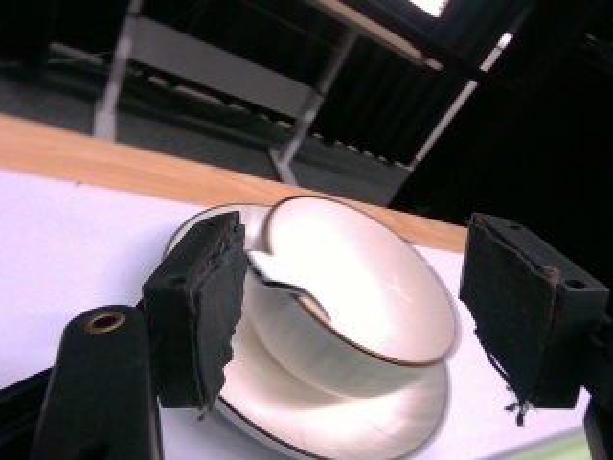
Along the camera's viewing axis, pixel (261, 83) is 1.79 m out.
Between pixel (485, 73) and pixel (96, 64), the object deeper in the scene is pixel (96, 64).
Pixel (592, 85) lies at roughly 1.21 m from the camera.
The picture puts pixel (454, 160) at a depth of 1.48 m.
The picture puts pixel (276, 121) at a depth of 2.26 m.
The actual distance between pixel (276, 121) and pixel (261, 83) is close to 0.47 m.
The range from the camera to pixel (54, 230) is 0.23 m.
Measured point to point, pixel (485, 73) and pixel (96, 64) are 1.47 m apart.
